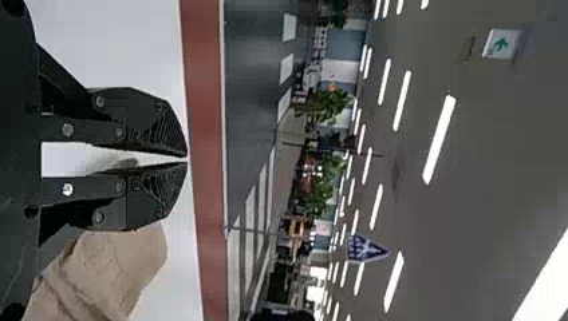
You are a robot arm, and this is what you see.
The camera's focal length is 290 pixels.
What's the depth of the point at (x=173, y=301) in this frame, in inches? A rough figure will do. The camera is 26 inches from the point at (x=173, y=301).
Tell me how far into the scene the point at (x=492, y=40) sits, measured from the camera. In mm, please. That's 2518 millimeters.
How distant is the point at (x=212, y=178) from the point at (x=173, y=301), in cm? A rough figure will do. Looks like 274 centimeters.
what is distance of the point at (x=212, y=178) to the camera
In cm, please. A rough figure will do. Roughly 334 centimeters.
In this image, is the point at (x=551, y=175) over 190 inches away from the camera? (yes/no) No
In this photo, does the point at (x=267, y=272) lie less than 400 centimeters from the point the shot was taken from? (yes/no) No
